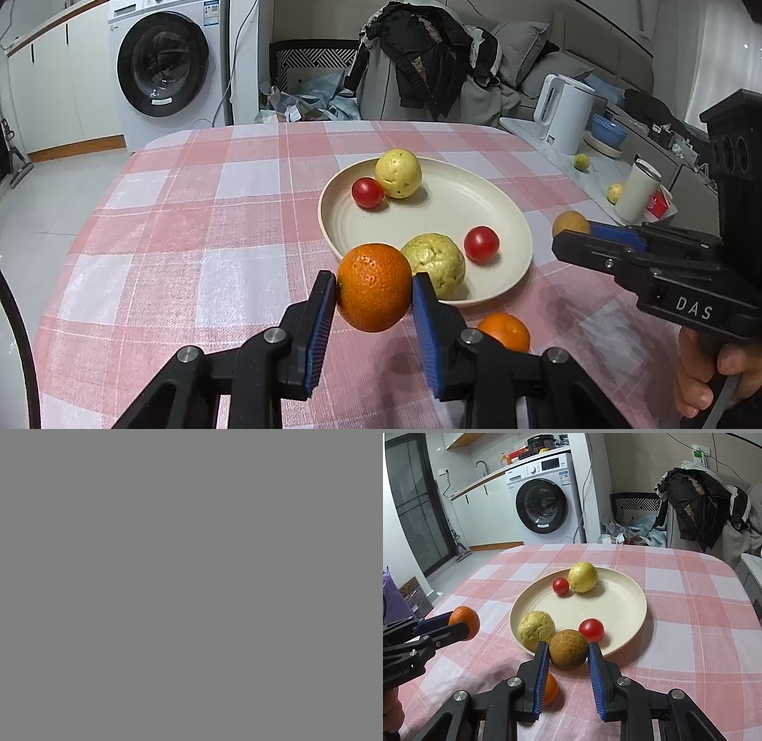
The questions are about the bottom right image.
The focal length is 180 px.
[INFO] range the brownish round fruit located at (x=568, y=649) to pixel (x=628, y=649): 12.6cm
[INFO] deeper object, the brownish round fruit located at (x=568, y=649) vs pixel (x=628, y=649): Pixel (x=628, y=649)
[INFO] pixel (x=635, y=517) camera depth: 159.2cm
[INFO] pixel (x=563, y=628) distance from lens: 24.4cm
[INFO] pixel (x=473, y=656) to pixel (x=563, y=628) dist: 14.5cm
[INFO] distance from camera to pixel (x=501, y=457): 168.2cm
